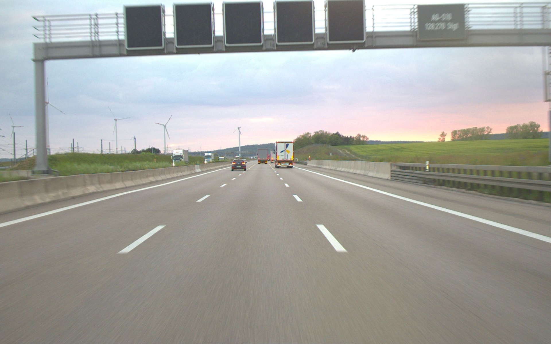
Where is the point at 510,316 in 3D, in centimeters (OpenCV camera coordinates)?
(244, 151, 1009)

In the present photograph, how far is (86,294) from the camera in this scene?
11703mm

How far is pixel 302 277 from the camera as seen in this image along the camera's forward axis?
13.7 metres

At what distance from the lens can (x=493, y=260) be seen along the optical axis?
15.6m

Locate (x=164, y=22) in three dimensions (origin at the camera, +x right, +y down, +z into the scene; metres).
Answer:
(-3.99, -5.32, 36.11)

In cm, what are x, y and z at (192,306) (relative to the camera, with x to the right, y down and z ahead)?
(-89, 150, 1075)

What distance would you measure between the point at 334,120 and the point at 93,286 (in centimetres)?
2450

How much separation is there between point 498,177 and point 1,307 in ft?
120

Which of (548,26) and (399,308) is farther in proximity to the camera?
(548,26)

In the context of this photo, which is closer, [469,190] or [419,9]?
[419,9]

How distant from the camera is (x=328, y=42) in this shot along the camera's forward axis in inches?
1432

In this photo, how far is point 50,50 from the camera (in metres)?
36.5

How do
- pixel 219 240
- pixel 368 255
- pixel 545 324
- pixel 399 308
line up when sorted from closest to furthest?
1. pixel 545 324
2. pixel 399 308
3. pixel 368 255
4. pixel 219 240

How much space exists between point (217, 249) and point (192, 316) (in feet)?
25.4

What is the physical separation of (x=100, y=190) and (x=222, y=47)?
9.05m

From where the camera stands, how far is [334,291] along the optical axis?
11961mm

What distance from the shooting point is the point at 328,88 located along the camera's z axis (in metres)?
36.3

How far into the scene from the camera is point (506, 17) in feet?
120

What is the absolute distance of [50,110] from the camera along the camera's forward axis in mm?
36480

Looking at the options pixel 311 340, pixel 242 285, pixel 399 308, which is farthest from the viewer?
pixel 242 285

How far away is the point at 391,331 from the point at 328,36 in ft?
90.7

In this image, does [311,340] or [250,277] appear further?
[250,277]

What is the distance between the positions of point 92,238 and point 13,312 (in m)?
9.79
